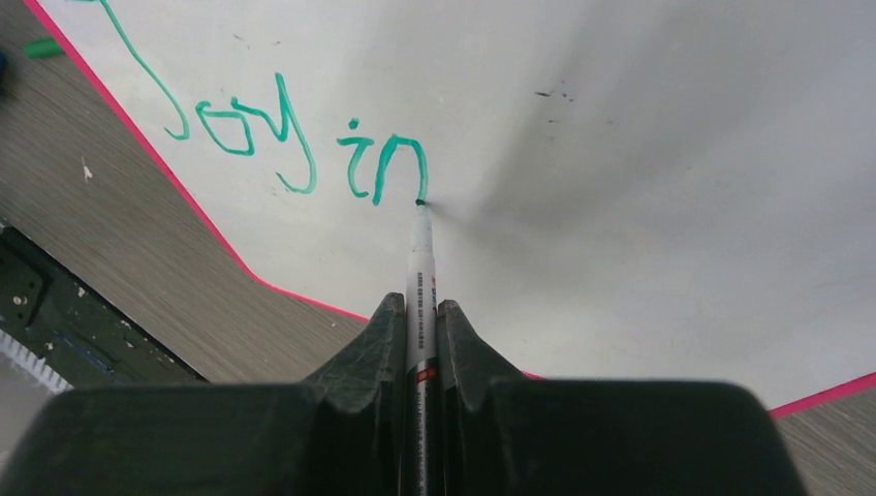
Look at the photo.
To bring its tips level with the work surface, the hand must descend 18.9cm.
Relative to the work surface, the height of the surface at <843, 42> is 21.5cm.
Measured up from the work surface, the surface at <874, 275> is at 17.0cm.
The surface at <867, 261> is 17.2cm above the work surface.
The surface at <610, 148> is 18.2cm above the work surface.
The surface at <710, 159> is 18.7cm above the work surface.
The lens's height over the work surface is 32.8cm.
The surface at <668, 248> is 15.6cm above the work surface.
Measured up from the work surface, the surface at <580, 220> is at 15.5cm.
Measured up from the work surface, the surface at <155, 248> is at 0.0cm.
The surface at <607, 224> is 15.7cm above the work surface.
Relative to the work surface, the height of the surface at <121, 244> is 0.0cm.
